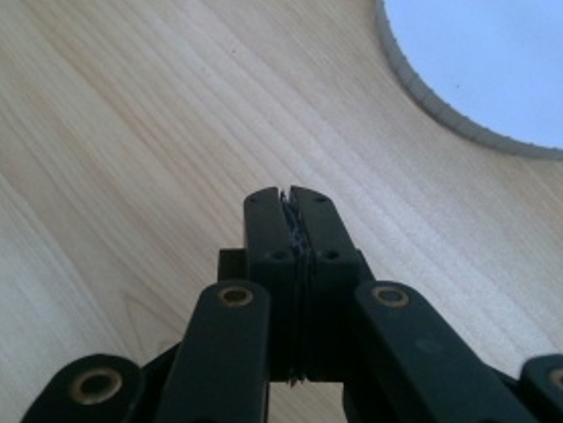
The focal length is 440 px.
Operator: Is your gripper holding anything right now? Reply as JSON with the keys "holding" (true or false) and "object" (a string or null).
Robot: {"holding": false, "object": null}
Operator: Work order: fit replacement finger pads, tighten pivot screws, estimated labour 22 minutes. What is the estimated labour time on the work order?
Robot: The estimated labour time is 22 minutes.
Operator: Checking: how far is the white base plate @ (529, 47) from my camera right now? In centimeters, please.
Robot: 21.3 centimeters
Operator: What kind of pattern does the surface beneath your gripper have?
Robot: The surface has a light wood-grain pattern with streaks running along it.
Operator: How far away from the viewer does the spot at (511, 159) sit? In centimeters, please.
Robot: 21.8 centimeters
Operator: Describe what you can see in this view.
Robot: A black gripper with its fingers together reaches up from the bottom of the view over a pale wooden surface. In the upper right corner, part of a round, flat object with a pale blue-white top and a grey edge is visible. The rest of the surface is clear.
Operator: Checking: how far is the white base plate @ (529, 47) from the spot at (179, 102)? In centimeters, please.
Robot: 17.1 centimeters
